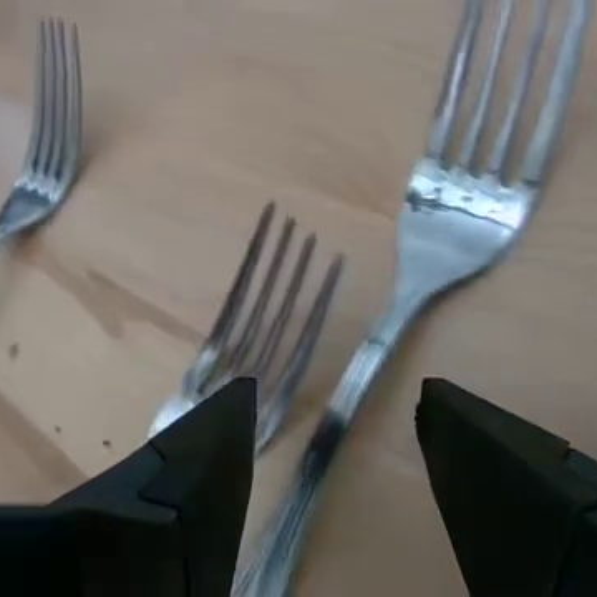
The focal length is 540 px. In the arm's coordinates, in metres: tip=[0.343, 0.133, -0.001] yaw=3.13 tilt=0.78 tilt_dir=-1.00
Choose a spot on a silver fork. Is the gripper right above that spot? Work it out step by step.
Silver fork: at (53, 151)
Spot straight below the gripper: (357, 395)
Error right in the picture ≈ -0.109 m
Error up in the picture ≈ 0.089 m
Picture right, in the arm's axes = (cos(yaw), sin(yaw)) = (cos(3.13), sin(3.13)) = (-1.000, 0.012)
Picture up, in the arm's axes = (-sin(yaw), cos(yaw)) = (-0.012, -1.000)
Move = error right · picture right + error up · picture up = -0.109 · (-1.000, 0.012) + 0.089 · (-0.012, -1.000) = (0.108, -0.090) m
Target = tip + move = (0.343, 0.133) + (0.108, -0.090) = (0.451, 0.043) m
Length of the move = √(0.108² + (-0.090)²) = 0.141 m
Lined up (within 0.02 m)? 0.141 ≥ 0.02, so no
